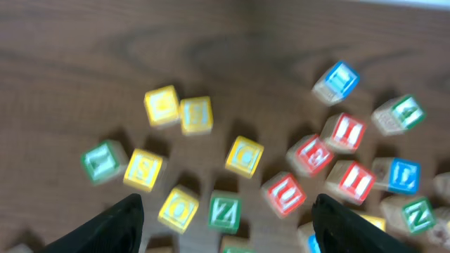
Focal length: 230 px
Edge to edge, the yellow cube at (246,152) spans 2.9 cm.
